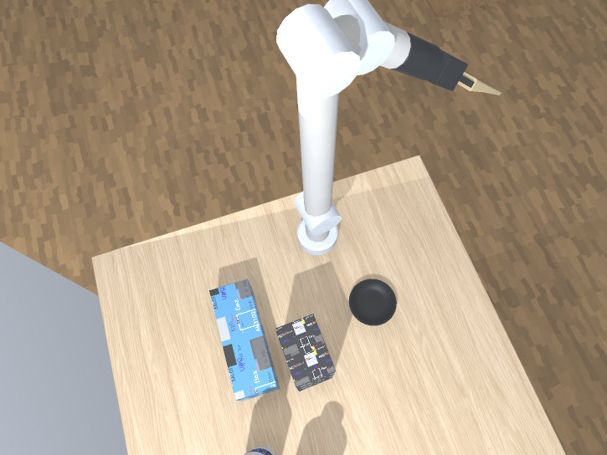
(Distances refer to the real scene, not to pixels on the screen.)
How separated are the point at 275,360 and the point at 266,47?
181.7 cm

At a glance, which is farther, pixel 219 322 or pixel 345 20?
pixel 219 322

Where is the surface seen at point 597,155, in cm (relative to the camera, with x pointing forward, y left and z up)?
(203.7, -128.2, 31.2)

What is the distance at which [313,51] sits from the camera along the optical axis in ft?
1.445

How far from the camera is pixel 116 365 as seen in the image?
2.874ft

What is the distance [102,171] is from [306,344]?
5.412 feet

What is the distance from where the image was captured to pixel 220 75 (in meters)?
2.242

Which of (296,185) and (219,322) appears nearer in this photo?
(219,322)

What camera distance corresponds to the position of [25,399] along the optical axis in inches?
29.21

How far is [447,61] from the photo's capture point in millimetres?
600

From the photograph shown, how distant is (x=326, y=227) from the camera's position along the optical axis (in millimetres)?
834

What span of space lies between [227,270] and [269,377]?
0.241 meters

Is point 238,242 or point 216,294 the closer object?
point 216,294

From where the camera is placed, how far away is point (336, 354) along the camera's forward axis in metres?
0.873

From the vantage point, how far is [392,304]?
0.893m

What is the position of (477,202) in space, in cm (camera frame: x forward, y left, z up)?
(196.8, -73.0, 10.3)

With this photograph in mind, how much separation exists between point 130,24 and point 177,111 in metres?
0.586
